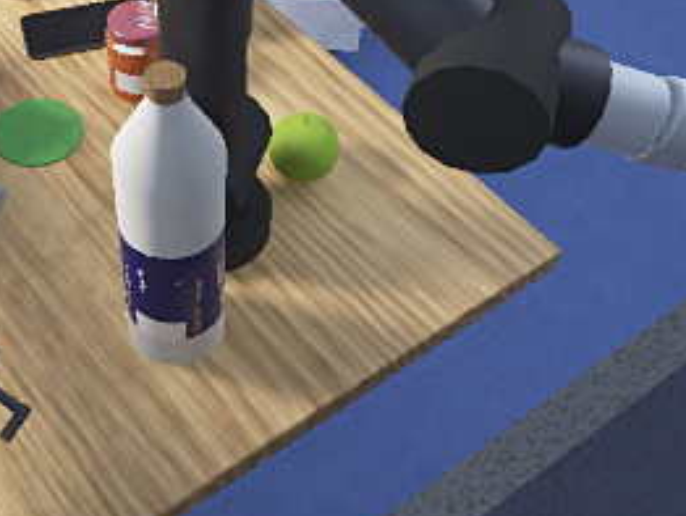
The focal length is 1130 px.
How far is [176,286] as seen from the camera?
0.915 m

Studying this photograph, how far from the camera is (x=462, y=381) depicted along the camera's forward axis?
2.021m

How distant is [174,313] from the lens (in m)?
0.943

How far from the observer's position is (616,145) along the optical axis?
80.1cm

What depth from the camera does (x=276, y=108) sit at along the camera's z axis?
3.990 ft

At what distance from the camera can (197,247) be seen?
88.6 centimetres

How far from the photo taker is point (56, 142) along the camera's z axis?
1.154 metres

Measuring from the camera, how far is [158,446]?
95.6cm
